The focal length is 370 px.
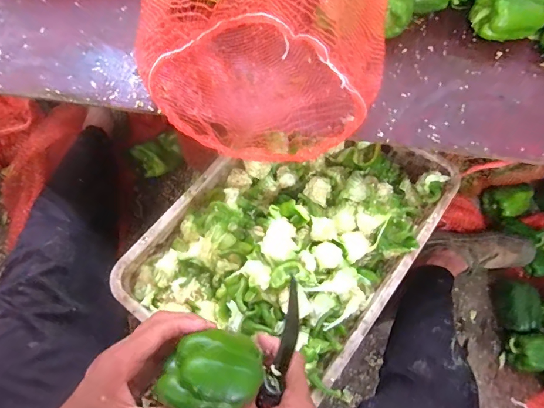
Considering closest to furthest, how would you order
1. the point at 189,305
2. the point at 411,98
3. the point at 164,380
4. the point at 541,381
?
the point at 164,380 < the point at 189,305 < the point at 411,98 < the point at 541,381

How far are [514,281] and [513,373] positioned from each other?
194mm

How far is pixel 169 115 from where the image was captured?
1.857 feet

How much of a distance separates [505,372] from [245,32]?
0.86 metres

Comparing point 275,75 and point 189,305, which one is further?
point 275,75

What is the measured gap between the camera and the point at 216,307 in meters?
0.54

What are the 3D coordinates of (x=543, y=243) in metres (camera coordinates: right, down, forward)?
(0.625, 0.091, 0.843)

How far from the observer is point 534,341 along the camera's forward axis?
2.471ft

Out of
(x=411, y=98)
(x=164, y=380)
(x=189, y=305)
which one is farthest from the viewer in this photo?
(x=411, y=98)

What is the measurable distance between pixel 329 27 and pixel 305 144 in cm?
19.2

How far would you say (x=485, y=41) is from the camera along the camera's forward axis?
0.66m

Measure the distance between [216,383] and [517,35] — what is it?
721 mm

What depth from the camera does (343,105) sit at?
1.933 feet

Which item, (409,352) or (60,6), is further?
(60,6)

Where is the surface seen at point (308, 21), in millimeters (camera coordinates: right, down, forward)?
(60, -294, 596)

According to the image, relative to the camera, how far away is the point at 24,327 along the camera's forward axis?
1.623 ft

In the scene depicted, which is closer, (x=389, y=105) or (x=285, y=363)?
(x=285, y=363)

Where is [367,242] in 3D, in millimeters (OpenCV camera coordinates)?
(156, 63, 599)

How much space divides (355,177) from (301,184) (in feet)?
0.31

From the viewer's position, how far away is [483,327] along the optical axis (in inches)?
32.35

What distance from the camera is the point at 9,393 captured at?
428 millimetres

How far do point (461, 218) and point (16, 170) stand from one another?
1.04 m

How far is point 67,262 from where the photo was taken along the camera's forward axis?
0.56m
